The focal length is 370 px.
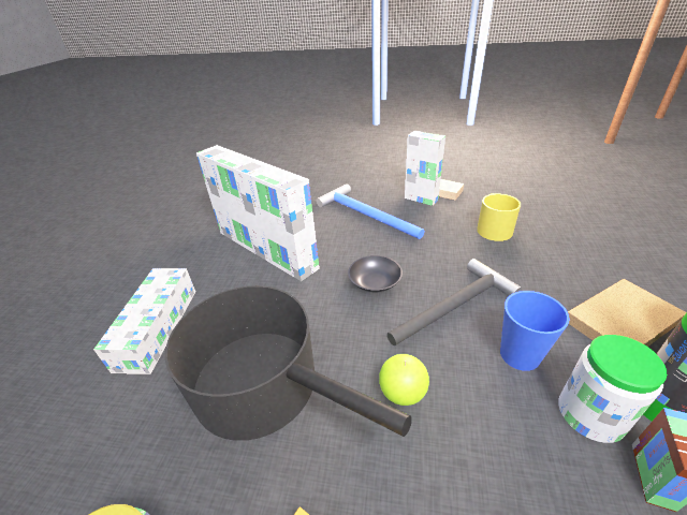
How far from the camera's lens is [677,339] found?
45.4 cm

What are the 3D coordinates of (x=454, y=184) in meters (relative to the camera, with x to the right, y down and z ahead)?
(0.313, -0.207, 1.044)

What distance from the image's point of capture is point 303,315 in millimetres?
568

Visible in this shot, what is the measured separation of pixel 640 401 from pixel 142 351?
68.5 centimetres

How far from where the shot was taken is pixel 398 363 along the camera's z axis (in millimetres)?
530

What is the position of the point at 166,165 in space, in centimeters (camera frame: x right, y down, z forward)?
(-63.1, -32.8, 132.4)

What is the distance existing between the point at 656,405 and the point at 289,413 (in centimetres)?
49.6

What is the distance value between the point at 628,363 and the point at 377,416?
0.31 metres

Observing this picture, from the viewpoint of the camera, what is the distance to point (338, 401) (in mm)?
427

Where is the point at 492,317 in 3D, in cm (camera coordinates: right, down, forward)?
(27.1, 10.9, 67.6)

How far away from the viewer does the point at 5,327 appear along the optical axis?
72.3 centimetres

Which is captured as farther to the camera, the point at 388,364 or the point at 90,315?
the point at 90,315

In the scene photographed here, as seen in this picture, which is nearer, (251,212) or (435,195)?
(251,212)

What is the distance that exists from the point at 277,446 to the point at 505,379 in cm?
35.4

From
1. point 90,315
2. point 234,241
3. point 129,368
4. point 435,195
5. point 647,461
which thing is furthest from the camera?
point 435,195

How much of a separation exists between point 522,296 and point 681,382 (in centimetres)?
20.6

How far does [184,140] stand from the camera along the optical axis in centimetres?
153.2

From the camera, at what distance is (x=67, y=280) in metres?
0.83

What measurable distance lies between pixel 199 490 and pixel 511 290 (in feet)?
1.96

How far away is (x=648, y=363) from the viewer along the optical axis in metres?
0.44

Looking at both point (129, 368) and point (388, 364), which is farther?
point (129, 368)

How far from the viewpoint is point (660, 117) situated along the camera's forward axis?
1.42m

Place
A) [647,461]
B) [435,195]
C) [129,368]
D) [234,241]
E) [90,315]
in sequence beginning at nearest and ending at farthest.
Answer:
[647,461]
[129,368]
[90,315]
[234,241]
[435,195]
